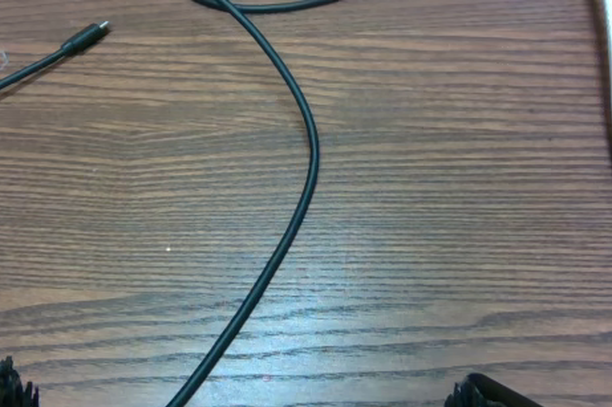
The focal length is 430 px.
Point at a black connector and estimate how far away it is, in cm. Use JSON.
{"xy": [84, 40], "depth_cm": 26.0}
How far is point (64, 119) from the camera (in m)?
0.241
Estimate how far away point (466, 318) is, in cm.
17.7
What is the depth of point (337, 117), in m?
0.226
